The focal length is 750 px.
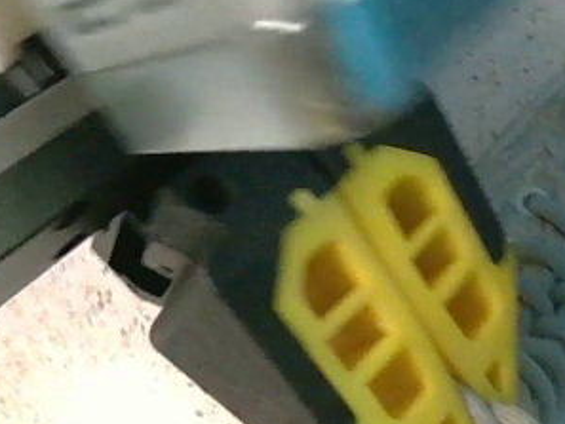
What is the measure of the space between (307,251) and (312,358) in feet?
0.055

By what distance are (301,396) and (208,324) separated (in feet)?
0.062

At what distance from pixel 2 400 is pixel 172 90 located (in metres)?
0.221

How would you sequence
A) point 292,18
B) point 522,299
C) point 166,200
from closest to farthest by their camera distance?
point 292,18 < point 166,200 < point 522,299

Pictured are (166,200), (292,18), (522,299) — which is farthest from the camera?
(522,299)

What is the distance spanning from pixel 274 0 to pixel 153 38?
0.070 feet

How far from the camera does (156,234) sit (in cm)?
12.4

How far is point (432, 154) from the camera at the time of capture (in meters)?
0.131

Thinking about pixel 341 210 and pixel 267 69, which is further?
pixel 341 210

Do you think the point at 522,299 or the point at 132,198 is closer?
the point at 132,198

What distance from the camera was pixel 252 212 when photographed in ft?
0.380

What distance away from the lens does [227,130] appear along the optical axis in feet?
0.280

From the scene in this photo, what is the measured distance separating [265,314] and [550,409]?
88 mm

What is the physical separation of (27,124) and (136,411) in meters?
0.166

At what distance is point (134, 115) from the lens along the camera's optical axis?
0.099 metres

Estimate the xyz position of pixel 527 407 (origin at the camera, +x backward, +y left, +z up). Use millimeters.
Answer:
(-161, -55, -45)

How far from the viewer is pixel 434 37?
0.066 metres

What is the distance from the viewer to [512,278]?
14.1 cm

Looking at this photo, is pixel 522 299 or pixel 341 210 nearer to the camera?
pixel 341 210

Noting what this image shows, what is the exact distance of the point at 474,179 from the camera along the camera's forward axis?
136 mm

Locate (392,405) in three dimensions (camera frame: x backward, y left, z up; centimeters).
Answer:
(-12.6, -1.9, -3.4)

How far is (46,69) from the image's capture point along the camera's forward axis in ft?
0.376

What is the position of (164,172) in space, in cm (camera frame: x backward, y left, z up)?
(-11.8, 1.7, 0.6)
